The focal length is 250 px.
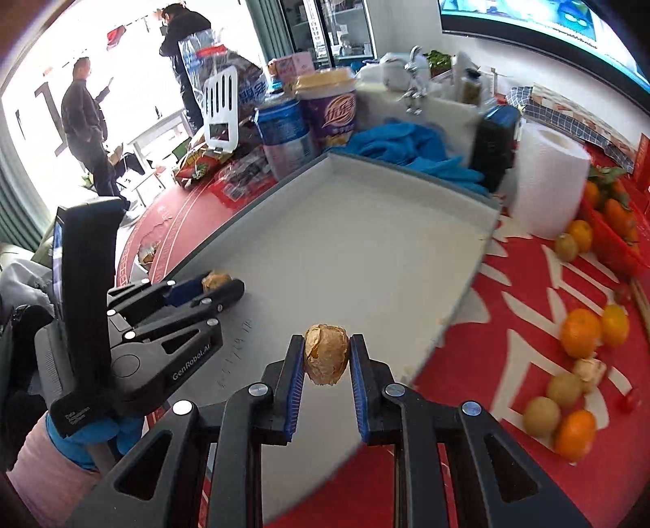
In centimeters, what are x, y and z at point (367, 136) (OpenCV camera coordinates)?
(4.9, -17.3, 27.0)

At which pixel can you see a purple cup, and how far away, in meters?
[329,110], 0.251 meters

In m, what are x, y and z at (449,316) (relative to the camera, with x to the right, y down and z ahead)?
(0.089, 0.028, 0.165)

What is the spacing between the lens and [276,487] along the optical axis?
0.113 meters

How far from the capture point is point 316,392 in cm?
15.1

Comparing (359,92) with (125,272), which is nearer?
(359,92)

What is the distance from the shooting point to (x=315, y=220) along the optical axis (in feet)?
0.825

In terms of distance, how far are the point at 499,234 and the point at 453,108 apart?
0.461 ft

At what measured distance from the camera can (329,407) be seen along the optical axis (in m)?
0.143

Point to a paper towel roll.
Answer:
(547, 183)

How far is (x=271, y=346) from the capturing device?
175 mm

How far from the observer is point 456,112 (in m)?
0.197

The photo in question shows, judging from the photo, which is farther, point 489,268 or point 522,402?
point 489,268

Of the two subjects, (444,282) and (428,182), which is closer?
(444,282)

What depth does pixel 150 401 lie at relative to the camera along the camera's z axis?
8.8 cm

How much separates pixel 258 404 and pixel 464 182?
0.893 ft

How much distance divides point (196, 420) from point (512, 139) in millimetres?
331

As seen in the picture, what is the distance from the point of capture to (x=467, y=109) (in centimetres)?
18.6

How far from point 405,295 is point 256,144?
12.64 inches
